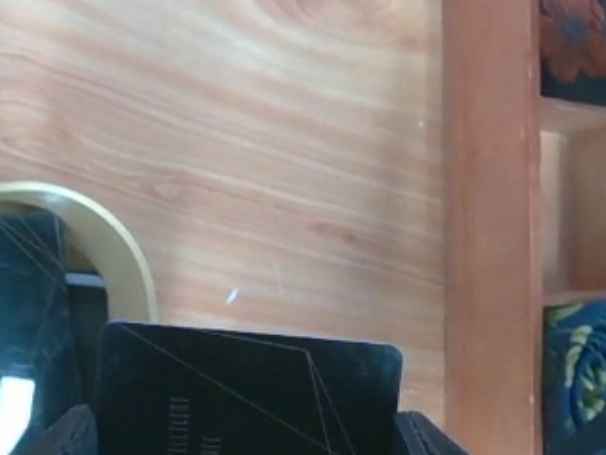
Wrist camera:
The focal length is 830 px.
[request] How far is pixel (436, 207) from me, looking through this camera? Reply in plain English.
[reply] Approximately 38.5 centimeters.
[request] What depth would a depth sensor at the camera report for pixel (387, 62)? Reply in plain English.
[reply] Around 37.0 centimeters.
[request] Distance, pixel (226, 207) to pixel (387, 62)? Reply in plain English.
[reply] 10.6 centimeters
[request] Ranking pixel (371, 157) and pixel (285, 429) by distance from the camera, which comes out farther? Reply in plain English.
[reply] That's pixel (371, 157).
[request] nearer the camera? pixel (226, 207) or pixel (379, 43)
Reply in plain English.
[reply] Pixel (226, 207) is nearer the lens.
[request] Is pixel (98, 325) more distant from the camera than 10 centimeters? (yes/no)
[reply] yes
[request] In the actual world, pixel (285, 429) is how far from pixel (379, 43)? Reply in plain English.
[reply] Estimated: 25.4 centimeters.
